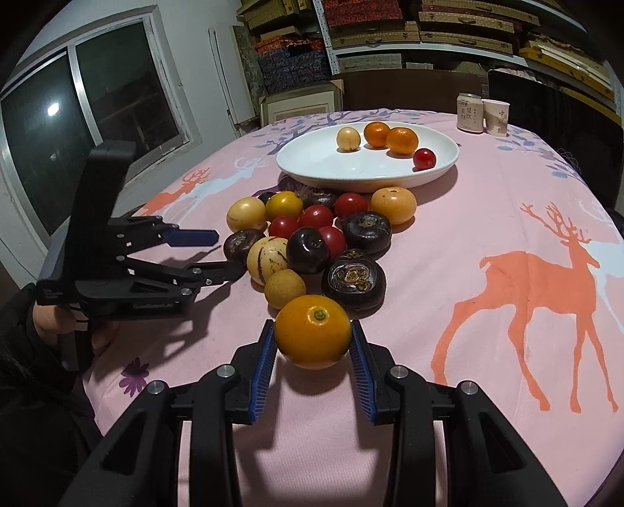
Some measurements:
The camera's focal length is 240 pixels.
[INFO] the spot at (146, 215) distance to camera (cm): 37
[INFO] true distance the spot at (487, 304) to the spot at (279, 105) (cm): 174
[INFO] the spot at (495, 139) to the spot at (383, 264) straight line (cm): 46
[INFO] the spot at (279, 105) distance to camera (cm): 139
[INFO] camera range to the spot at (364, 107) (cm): 119
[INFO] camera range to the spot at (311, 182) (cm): 25
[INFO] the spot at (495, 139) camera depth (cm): 35
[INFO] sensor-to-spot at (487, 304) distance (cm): 13
